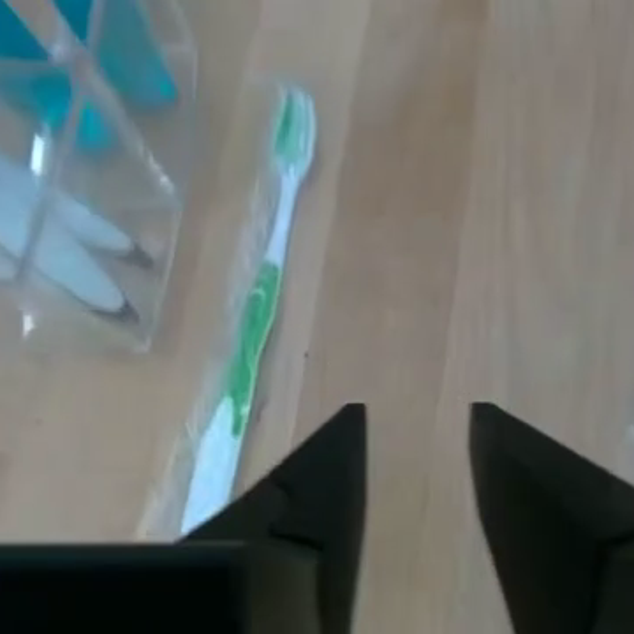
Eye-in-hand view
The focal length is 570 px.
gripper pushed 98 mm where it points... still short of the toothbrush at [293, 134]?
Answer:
Yes
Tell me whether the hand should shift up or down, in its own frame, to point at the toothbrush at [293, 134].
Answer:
Move the gripper up.
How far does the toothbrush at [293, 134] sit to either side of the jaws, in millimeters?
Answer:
37 mm to the left, roughly.
